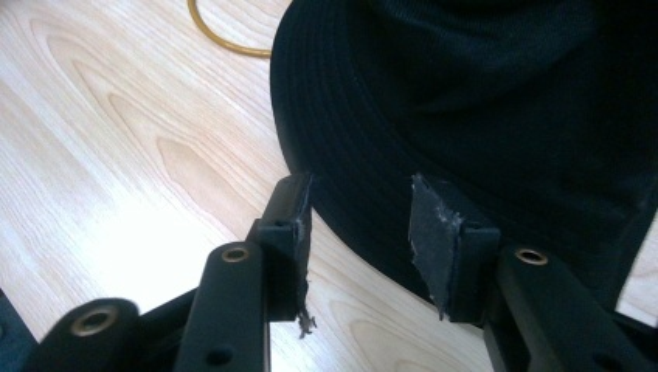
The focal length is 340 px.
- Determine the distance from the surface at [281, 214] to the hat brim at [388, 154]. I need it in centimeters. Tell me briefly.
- It's about 11.5 centimetres.
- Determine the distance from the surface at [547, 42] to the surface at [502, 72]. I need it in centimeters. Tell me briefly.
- It's about 1.5 centimetres.
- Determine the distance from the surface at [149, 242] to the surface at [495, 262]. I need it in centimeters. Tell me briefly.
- It's about 20.0 centimetres.
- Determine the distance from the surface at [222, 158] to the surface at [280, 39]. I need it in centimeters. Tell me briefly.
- It's about 9.6 centimetres.
